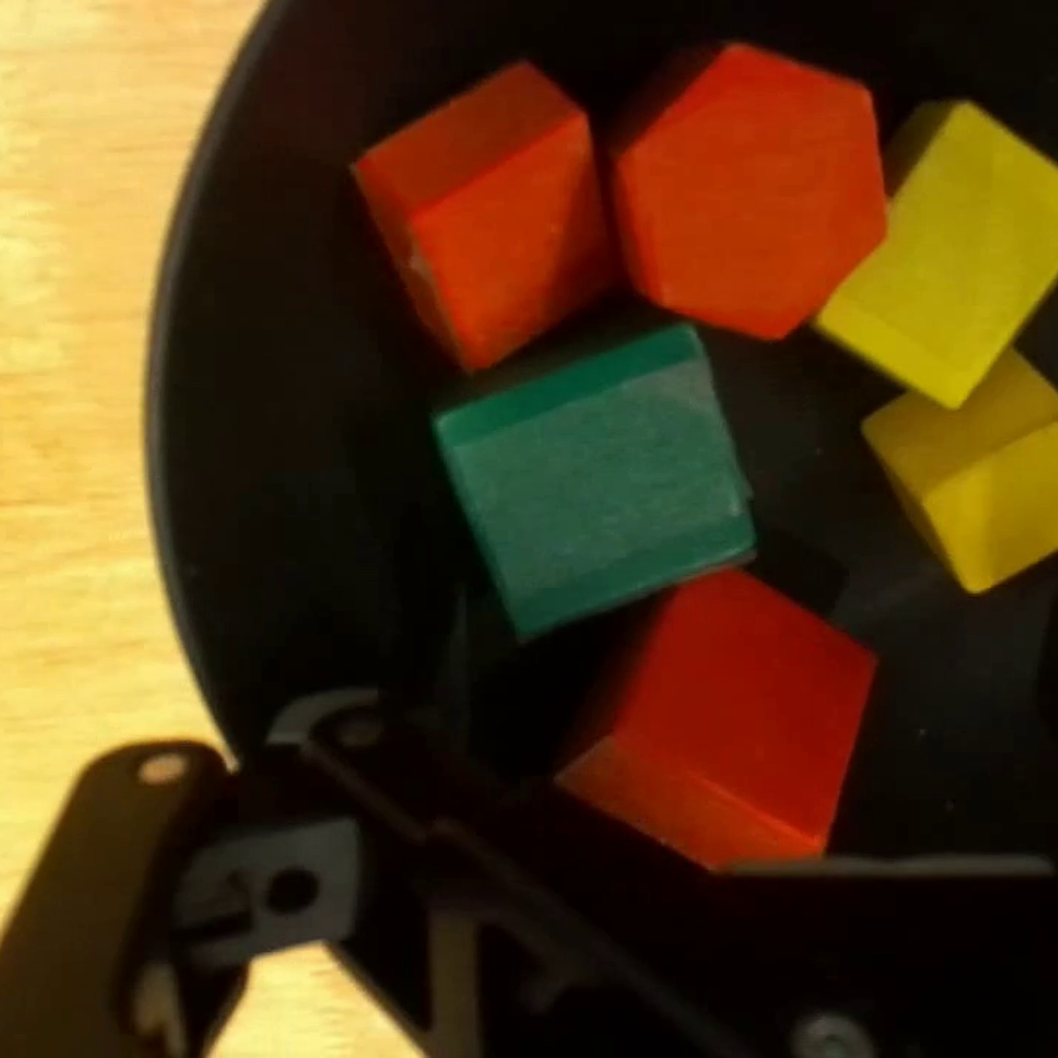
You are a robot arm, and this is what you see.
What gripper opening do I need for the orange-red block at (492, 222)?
Around 0.030 m
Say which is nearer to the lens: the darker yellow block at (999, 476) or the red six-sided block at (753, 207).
The red six-sided block
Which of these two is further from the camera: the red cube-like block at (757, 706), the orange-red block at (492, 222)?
The red cube-like block
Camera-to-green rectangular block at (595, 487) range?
Around 0.152 m
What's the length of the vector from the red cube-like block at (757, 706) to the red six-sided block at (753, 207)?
Around 0.072 m
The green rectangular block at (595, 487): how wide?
Around 0.039 m
